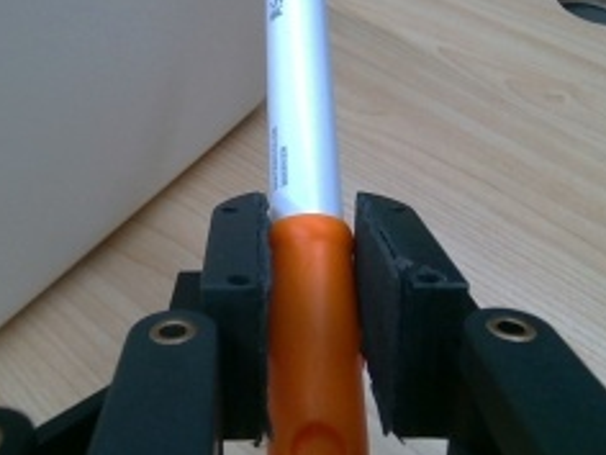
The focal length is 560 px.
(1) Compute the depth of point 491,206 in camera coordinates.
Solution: 236 millimeters
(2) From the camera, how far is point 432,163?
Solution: 249 millimeters
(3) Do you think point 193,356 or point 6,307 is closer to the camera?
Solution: point 193,356
